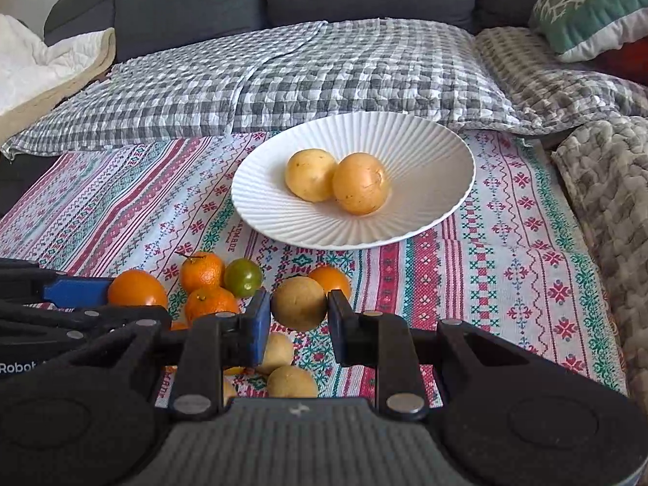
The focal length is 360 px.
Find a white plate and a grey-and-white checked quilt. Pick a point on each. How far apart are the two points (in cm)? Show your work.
White plate: pixel (428, 164), depth: about 31.3 cm
Grey-and-white checked quilt: pixel (277, 78), depth: about 48.1 cm
Offset across the image: about 20.6 cm
Depth offset = 48.1 - 31.3 = 16.8 cm
Distance = sqrt(offset across the image^2 + depth offset^2) = sqrt(20.6^2 + 16.8^2) = 26.6 cm
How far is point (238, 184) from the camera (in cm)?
31.7
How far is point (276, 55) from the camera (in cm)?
56.2
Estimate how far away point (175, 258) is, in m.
0.32
